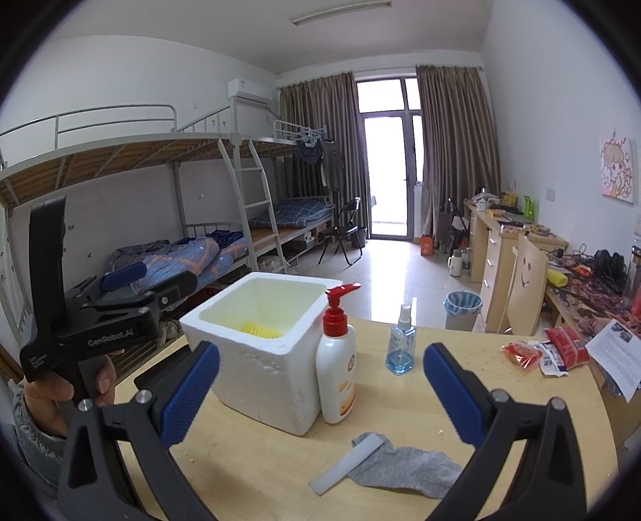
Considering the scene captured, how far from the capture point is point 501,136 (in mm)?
2164

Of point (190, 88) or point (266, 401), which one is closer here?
point (266, 401)

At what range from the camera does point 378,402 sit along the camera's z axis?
330 mm

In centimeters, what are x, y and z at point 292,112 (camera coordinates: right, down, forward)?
(-48.2, -269.0, 344.5)

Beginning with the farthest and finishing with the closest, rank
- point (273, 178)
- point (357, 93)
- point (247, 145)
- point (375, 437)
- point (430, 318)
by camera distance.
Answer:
1. point (273, 178)
2. point (357, 93)
3. point (247, 145)
4. point (430, 318)
5. point (375, 437)

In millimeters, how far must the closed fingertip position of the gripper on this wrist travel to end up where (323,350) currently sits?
140

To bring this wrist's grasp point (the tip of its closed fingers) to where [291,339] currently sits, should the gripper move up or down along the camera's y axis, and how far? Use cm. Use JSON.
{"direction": "down", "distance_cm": 3.0}

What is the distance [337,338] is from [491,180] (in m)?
3.538

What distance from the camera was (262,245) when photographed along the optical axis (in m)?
2.120

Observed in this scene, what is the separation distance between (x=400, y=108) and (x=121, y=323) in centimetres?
398.6

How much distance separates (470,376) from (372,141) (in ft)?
12.832

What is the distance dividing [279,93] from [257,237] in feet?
9.691

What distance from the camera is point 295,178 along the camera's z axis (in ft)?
12.793

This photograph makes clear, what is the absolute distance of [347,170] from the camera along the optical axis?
11.479ft

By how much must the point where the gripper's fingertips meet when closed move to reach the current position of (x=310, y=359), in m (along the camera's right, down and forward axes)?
(-0.013, 0.060, 0.134)

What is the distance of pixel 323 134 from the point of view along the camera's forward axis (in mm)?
3093

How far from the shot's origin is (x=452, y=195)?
2.943 m

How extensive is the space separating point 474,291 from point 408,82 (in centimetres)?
311.7

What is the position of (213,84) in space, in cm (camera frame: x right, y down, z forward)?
(-141.1, -247.2, 227.0)

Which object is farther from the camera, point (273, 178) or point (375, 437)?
point (273, 178)

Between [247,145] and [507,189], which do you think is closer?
[247,145]

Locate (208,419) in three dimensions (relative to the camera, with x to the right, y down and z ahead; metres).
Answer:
(-0.176, 0.229, 0.306)

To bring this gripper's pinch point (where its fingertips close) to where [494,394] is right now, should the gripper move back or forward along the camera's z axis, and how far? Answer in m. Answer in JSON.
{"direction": "back", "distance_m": 0.066}

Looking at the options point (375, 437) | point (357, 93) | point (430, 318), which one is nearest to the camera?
point (375, 437)

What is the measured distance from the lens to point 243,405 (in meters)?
0.304

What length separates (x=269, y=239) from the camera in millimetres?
2078

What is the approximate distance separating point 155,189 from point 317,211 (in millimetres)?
2120
